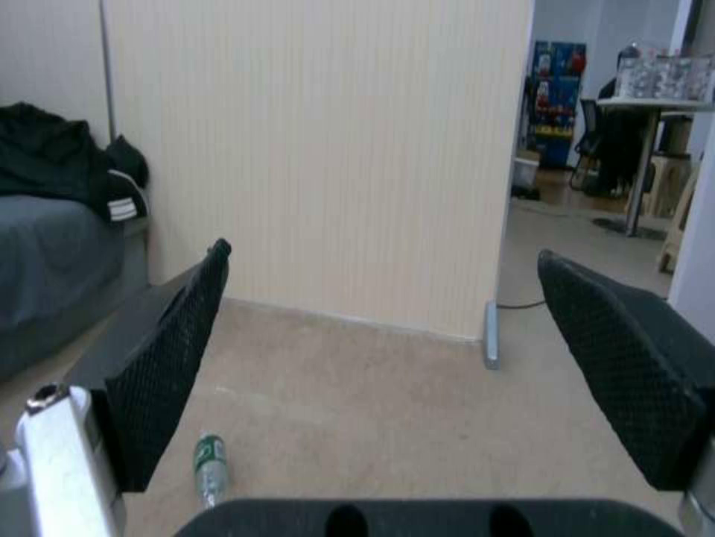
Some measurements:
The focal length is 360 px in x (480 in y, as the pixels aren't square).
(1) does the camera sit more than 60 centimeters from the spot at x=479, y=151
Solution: Yes.
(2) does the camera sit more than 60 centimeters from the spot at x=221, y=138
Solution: Yes.
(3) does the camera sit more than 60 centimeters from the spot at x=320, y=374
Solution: Yes.
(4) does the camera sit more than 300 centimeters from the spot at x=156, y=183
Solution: No.
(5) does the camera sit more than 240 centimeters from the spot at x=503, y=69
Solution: No.
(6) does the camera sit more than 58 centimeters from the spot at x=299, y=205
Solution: Yes.
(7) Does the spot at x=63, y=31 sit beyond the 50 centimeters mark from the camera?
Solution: Yes.
